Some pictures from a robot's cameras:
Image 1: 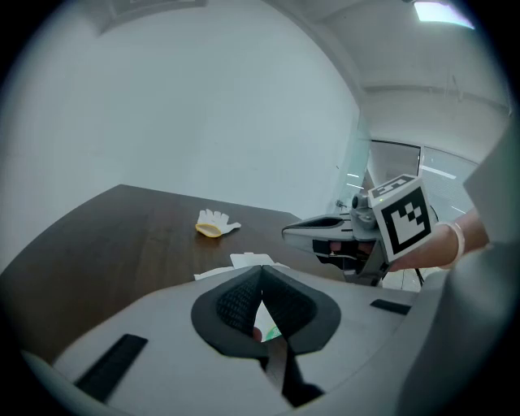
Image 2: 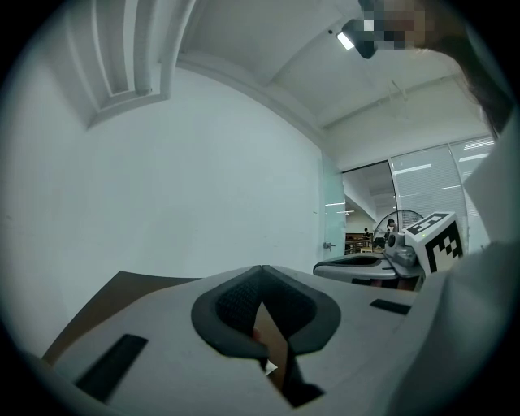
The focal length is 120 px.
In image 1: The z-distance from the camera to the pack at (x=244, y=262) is 11.6 in.
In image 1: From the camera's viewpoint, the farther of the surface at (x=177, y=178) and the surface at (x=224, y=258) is the surface at (x=177, y=178).
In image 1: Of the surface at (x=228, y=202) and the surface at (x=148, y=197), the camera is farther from the surface at (x=228, y=202).
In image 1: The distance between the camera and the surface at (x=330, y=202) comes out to 63.5 in.
